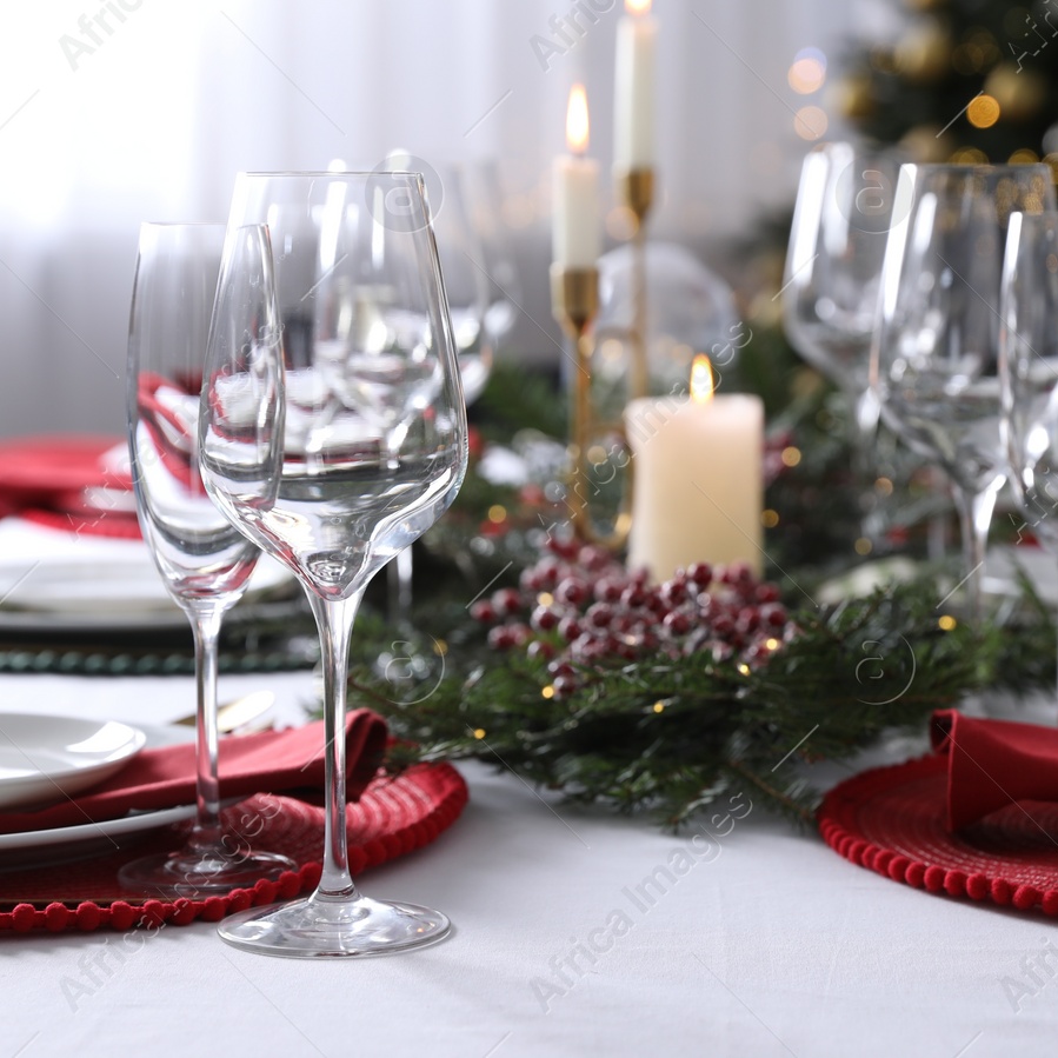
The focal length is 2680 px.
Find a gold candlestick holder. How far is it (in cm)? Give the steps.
Position in the image: (580, 357)
Endpoints: (577, 270), (584, 540)
Apparent size = sqrt((584 - 577)^2 + (540 - 270)^2) = 270 px
Physical size: about 13.6 cm
Depth = focal length * physical size / apparent size = 2680 * 13.6 / 270 = 135.0 cm
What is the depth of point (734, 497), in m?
1.29
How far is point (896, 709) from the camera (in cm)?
105.9
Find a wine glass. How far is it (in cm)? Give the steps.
Position in the image: (334, 454)
Endpoints: (328, 178), (334, 951)
Apparent size = sqrt((334 - 328)^2 + (951 - 178)^2) = 773 px
Physical size: about 26.1 cm
Depth = focal length * physical size / apparent size = 2680 * 26.1 / 773 = 90.5 cm
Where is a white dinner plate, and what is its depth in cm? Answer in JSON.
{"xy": [66, 618], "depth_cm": 123.5}
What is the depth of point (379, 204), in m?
0.91
